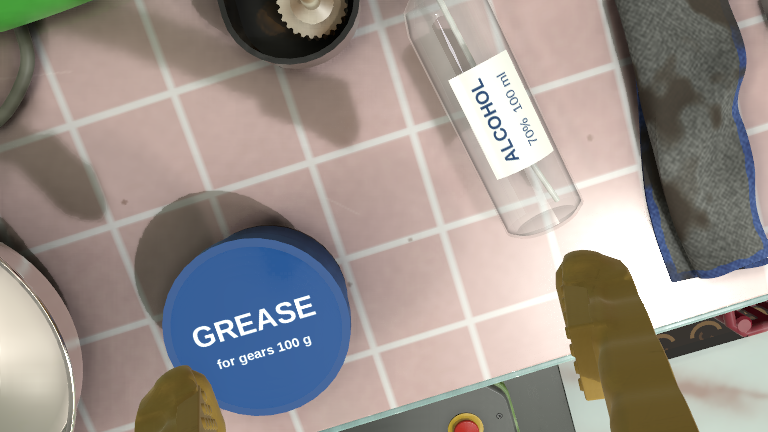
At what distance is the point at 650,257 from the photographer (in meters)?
0.29

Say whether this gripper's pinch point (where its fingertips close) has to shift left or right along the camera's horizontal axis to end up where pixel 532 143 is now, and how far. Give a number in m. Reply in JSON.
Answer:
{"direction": "right", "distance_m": 0.058}

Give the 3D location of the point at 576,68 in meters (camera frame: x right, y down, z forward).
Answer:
(0.086, -0.066, 0.272)

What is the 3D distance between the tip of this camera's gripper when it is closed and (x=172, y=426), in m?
0.06

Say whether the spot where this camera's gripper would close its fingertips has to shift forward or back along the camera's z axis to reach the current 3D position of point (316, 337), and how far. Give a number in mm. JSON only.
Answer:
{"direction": "forward", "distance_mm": 81}

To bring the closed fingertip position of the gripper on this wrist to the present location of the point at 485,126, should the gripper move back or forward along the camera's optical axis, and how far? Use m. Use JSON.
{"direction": "forward", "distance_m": 0.072}

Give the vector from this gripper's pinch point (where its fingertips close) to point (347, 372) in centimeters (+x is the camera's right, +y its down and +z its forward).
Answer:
(-1.9, 3.9, 12.5)

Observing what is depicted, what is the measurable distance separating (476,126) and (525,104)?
0.02 m

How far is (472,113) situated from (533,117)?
0.03 metres

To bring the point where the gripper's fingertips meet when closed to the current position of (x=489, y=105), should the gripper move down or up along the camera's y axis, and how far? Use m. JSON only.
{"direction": "up", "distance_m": 0.080}

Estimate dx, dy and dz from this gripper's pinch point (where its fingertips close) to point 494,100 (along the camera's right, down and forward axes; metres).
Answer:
(0.042, -0.082, 0.069)

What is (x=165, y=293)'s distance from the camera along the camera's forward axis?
0.28 metres

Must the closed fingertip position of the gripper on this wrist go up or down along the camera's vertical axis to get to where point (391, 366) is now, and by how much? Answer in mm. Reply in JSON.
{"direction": "down", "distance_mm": 36}

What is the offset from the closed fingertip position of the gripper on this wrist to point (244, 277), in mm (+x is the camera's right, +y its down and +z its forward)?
(-57, -12, 75)

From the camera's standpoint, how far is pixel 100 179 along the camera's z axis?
27.5 centimetres

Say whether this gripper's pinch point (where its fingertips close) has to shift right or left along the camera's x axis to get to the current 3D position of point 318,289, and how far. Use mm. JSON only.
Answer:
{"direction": "left", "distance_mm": 28}

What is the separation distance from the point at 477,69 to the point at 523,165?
1.66 inches

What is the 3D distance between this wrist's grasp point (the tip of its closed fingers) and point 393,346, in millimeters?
126

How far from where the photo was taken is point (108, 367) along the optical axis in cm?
29.1

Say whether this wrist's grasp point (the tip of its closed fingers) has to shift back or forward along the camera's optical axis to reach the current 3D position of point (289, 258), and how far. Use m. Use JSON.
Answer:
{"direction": "forward", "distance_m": 0.074}
